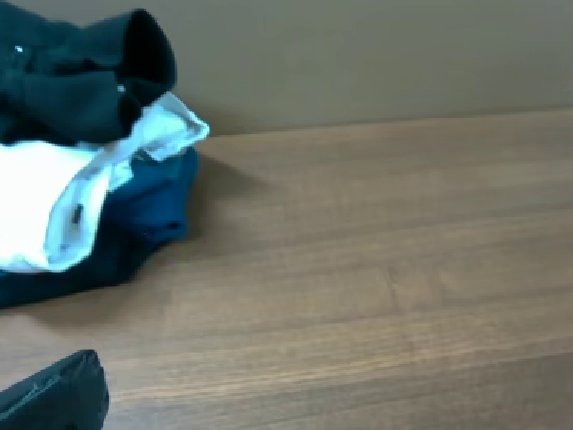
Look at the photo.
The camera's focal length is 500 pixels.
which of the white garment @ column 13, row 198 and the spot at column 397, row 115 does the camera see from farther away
spot at column 397, row 115
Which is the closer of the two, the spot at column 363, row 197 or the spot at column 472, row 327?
spot at column 472, row 327
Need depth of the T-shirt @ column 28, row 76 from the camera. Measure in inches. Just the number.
14.2
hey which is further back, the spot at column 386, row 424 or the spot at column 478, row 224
spot at column 478, row 224
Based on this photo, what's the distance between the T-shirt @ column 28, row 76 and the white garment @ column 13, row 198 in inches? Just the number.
3.5
